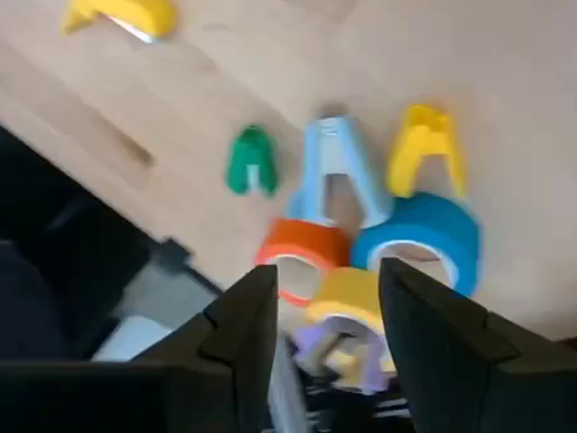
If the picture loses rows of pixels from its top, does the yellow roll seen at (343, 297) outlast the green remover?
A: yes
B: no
A
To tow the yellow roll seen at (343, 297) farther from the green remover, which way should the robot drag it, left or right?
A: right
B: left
A
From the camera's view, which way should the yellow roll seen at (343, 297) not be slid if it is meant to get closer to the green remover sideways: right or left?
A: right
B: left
A
